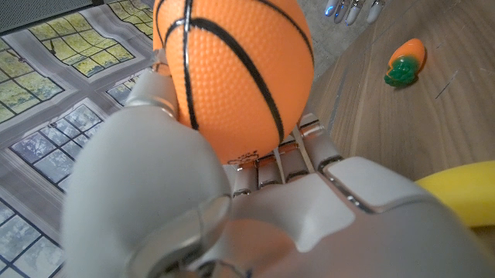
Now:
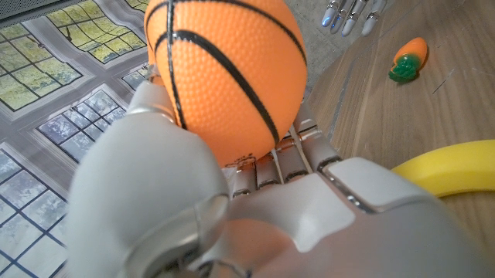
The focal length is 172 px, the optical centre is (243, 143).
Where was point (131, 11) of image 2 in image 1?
[120, 24]
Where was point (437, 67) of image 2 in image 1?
[438, 69]
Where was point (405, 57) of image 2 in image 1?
[401, 59]
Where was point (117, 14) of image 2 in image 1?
[106, 26]
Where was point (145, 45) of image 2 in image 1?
[132, 56]
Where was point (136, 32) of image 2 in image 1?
[124, 45]
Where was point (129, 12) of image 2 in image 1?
[118, 25]
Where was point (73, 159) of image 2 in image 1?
[47, 179]
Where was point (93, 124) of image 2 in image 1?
[72, 141]
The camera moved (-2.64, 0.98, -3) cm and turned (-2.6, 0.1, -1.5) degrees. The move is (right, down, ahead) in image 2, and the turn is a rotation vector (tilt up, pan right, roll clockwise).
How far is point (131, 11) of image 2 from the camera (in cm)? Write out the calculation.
Match in image 1: (120, 24)
Lens distortion: small, but non-square pixels can throw off triangulation
Depth by eye ≈ 68.1 cm
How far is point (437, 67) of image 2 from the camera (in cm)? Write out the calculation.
Match in image 1: (438, 69)
Lens distortion: small, but non-square pixels can throw off triangulation
Depth by eye ≈ 25.3 cm
